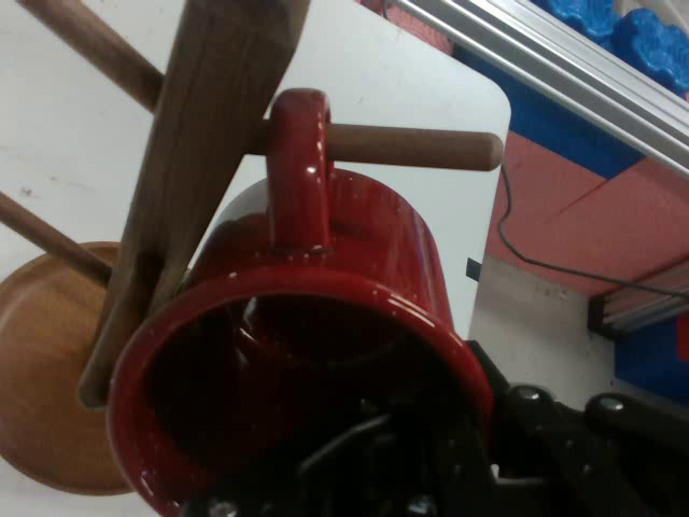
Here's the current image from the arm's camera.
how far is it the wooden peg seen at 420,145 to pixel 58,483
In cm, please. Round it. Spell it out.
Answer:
Thirty-one centimetres
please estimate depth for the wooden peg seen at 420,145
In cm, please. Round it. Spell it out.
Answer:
Fifteen centimetres
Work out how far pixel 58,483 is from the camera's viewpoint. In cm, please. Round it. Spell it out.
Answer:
Thirty-six centimetres
